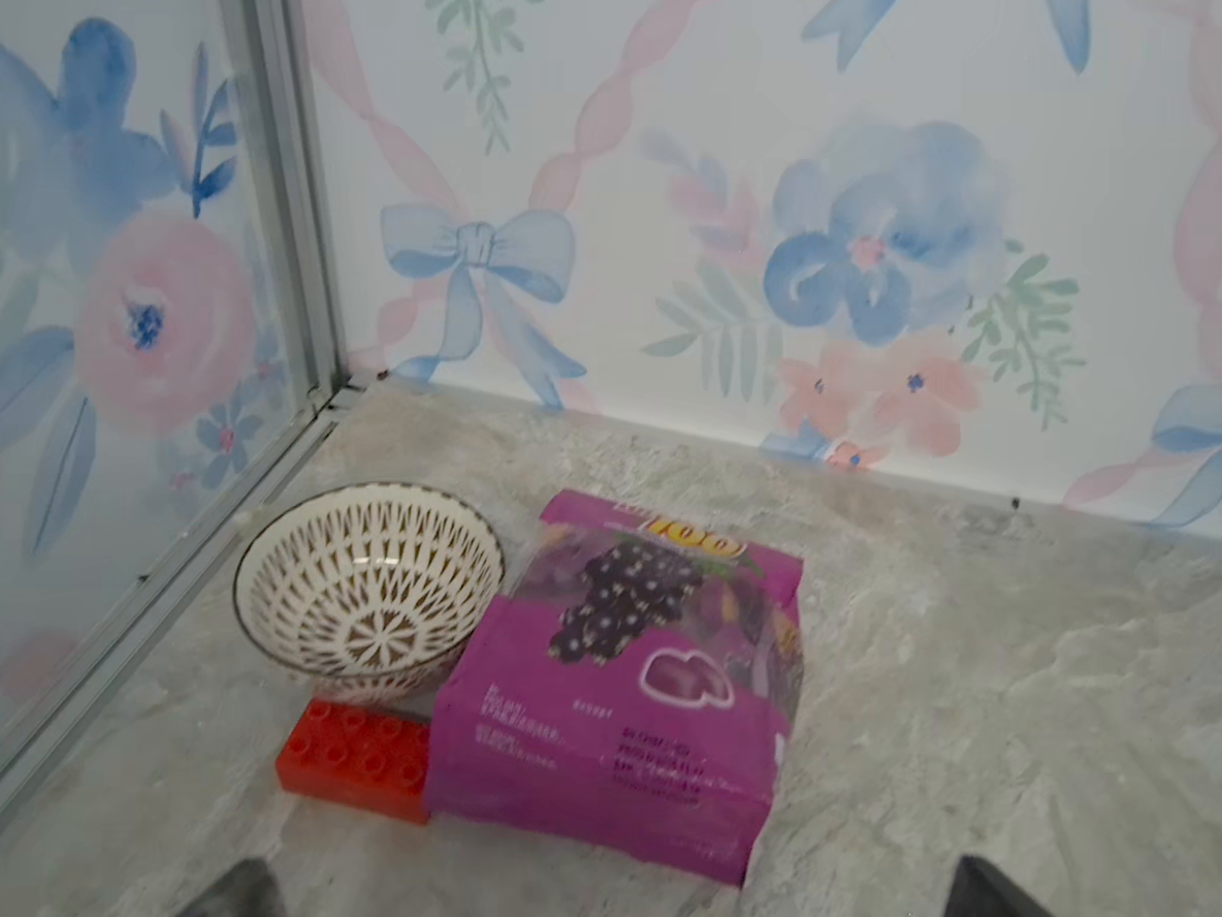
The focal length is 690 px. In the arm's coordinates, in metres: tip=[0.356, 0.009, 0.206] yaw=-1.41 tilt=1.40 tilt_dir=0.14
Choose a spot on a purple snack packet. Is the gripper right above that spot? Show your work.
Purple snack packet: pixel (616, 710)
Going straight down, the gripper lands: below the picture
Error right in the picture ~ 0.014 m
Error up in the picture ~ 0.117 m
Picture right, in the arm's axes = (cos(yaw), sin(yaw)) = (cos(-1.41), sin(-1.41)) = (0.160, -0.987)
Picture up, in the arm's axes = (-sin(yaw), cos(yaw)) = (0.987, 0.160)
Move = error right * picture right + error up * picture up = 0.014 * (0.160, -0.987) + 0.117 * (0.987, 0.160) = (0.118, 0.005) m
Target = tip + move = (0.356, 0.009) + (0.118, 0.005) = (0.474, 0.014) m
Length of the move = sqrt(0.118**2 + 0.005**2) = 0.118 m
Lined up (within 0.02 m)? 0.118 >= 0.02, so no
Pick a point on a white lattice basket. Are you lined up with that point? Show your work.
White lattice basket: pixel (367, 600)
Going straight down, the gripper lands: below the picture
Error right in the picture ~ -0.106 m
Error up in the picture ~ 0.203 m
Picture right, in the arm's axes = (cos(yaw), sin(yaw)) = (cos(-1.41), sin(-1.41)) = (0.160, -0.987)
Picture up, in the arm's axes = (-sin(yaw), cos(yaw)) = (0.987, 0.160)
Move = error right * picture right + error up * picture up = -0.106 * (0.160, -0.987) + 0.203 * (0.987, 0.160) = (0.183, 0.137) m
Target = tip + move = (0.356, 0.009) + (0.183, 0.137) = (0.539, 0.146) m
Length of the move = sqrt(0.183**2 + 0.137**2) = 0.229 m
Lined up (within 0.02 m)? 0.229 >= 0.02, so no
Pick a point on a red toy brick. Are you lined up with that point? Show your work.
Red toy brick: pixel (351, 760)
Going straight down, the gripper lands: below the picture
Error right in the picture ~ -0.091 m
Error up in the picture ~ 0.122 m
Picture right, in the arm's axes = (cos(yaw), sin(yaw)) = (cos(-1.41), sin(-1.41)) = (0.160, -0.987)
Picture up, in the arm's axes = (-sin(yaw), cos(yaw)) = (0.987, 0.160)
Move = error right * picture right + error up * picture up = -0.091 * (0.160, -0.987) + 0.122 * (0.987, 0.160) = (0.106, 0.109) m
Target = tip + move = (0.356, 0.009) + (0.106, 0.109) = (0.462, 0.118) m
Length of the move = sqrt(0.106**2 + 0.109**2) = 0.152 m
Lined up (within 0.02 m)? 0.152 >= 0.02, so no
